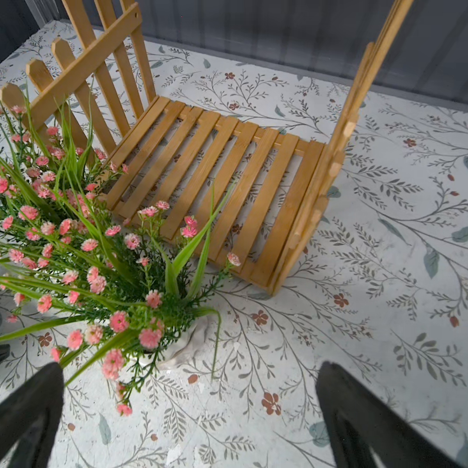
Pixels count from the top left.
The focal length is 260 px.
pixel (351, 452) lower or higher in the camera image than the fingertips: lower
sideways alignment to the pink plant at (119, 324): left by 5 centimetres
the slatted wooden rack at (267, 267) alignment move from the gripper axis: right by 8 centimetres, down by 8 centimetres
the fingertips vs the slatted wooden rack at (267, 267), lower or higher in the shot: lower
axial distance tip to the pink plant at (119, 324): 5 centimetres
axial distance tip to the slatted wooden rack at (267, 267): 19 centimetres
